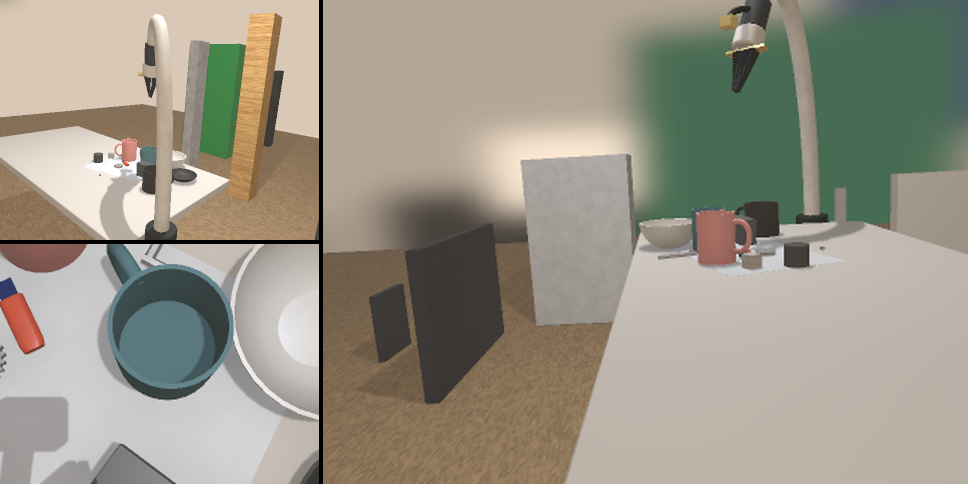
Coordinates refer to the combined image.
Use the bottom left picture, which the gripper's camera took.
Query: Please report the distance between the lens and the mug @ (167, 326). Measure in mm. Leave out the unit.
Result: 469
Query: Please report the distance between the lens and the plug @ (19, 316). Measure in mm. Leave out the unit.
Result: 461
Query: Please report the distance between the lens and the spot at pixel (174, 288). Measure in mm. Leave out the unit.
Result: 435
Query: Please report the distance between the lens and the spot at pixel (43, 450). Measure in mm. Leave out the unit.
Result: 461
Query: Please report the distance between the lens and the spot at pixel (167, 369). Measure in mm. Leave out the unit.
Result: 465
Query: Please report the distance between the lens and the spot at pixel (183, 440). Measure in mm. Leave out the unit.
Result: 463
